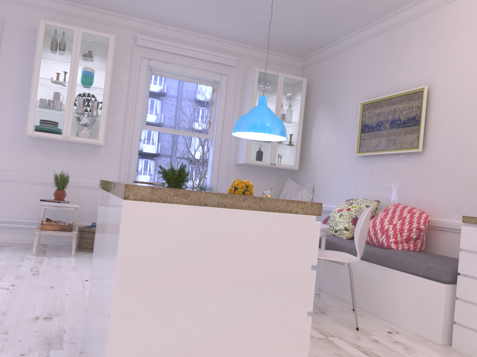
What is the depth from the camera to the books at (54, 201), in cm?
458.3
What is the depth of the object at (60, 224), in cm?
438.1
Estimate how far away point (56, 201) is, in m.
4.580
